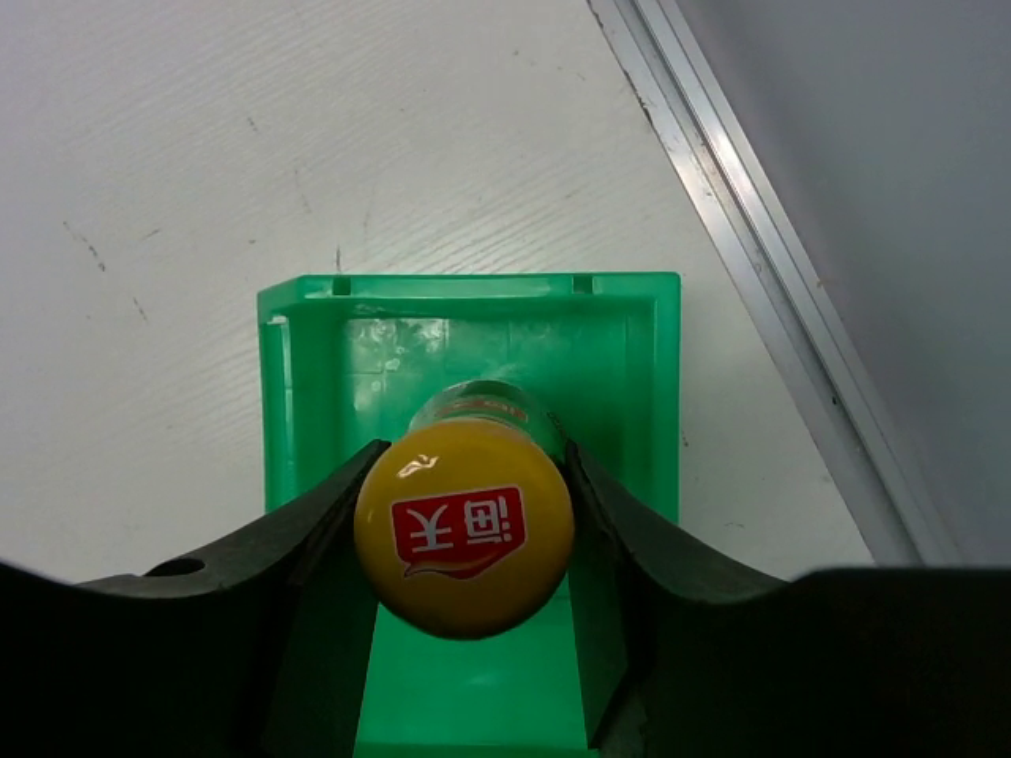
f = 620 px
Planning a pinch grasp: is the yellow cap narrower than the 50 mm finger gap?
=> Yes.
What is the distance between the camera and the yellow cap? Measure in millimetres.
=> 89 mm.
